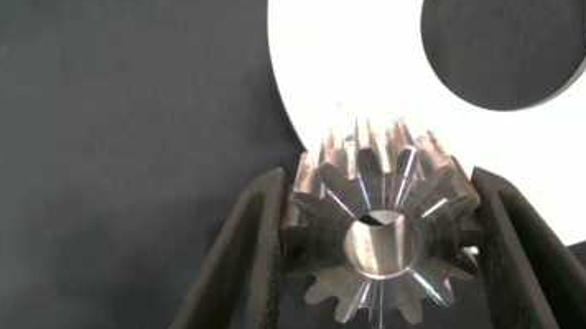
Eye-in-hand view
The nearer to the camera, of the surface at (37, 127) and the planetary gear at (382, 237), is the planetary gear at (382, 237).
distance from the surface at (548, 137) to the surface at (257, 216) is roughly 9.2 centimetres
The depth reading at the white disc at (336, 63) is 15.4 centimetres.
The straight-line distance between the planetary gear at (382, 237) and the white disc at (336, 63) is 6.2 centimetres.
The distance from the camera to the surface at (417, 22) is 15.2 centimetres.
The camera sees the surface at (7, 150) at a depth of 18.6 centimetres.
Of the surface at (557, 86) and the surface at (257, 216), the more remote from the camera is the surface at (557, 86).
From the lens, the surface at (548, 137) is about 14.9 centimetres away.
